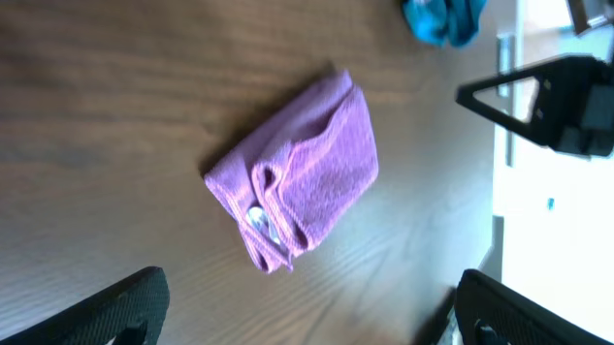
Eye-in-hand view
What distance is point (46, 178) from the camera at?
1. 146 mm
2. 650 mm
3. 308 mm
1
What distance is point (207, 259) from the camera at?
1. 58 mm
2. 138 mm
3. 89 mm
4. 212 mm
4
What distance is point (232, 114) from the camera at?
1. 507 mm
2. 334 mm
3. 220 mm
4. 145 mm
3
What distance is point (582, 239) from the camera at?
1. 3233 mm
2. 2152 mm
2
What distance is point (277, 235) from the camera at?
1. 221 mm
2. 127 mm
1
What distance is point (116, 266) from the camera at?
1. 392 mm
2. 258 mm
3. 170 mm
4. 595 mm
3
